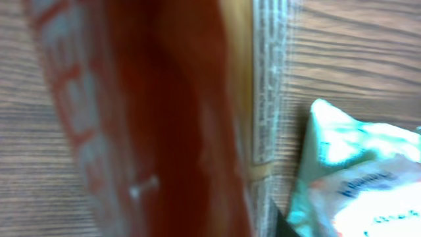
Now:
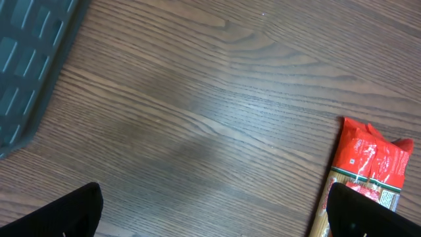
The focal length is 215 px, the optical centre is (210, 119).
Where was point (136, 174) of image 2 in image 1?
out of view
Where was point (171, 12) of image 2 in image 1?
out of view
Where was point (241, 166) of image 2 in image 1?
out of view
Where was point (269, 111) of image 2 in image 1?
out of view
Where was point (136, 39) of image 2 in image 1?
out of view
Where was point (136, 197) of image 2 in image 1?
out of view
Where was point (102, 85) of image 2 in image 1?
out of view
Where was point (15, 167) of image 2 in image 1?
out of view
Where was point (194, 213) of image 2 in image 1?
out of view
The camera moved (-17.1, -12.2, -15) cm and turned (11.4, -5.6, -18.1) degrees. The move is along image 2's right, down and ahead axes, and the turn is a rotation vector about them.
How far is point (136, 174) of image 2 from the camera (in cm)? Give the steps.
Same point in image 1: out of view, so can't triangulate
Depth ≈ 25.8 cm
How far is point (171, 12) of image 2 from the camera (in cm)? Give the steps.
Same point in image 1: out of view, so can't triangulate
Depth ≈ 26.3 cm
